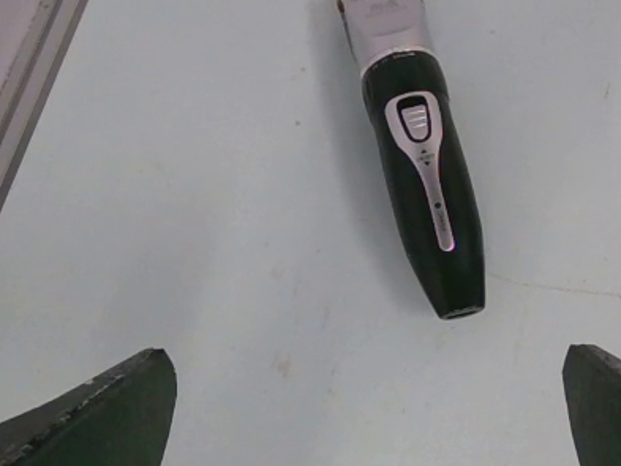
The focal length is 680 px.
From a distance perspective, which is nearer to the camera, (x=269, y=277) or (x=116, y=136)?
(x=269, y=277)

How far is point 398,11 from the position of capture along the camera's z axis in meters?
0.34

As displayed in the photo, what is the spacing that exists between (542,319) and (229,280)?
0.498 feet

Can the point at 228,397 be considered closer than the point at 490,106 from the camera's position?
Yes

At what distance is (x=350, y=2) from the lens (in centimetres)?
35.3

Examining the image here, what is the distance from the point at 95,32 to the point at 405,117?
20.0 centimetres

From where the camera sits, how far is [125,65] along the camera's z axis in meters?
0.40

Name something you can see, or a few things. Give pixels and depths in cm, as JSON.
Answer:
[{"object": "hair clipper", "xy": [421, 154], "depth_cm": 30.4}]

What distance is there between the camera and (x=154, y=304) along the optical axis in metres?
0.34

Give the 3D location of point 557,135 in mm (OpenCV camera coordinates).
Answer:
(125, -50, 337)

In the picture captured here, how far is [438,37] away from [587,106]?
0.09m

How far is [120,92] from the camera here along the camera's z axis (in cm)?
38.9

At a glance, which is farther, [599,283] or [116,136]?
[116,136]

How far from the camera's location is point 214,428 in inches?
12.38

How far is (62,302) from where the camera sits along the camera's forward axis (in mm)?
350

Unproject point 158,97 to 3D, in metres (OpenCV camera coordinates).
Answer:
(-0.081, -0.073, 0.384)

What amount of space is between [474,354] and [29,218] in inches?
9.44

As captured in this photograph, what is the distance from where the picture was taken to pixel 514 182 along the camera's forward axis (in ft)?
1.09
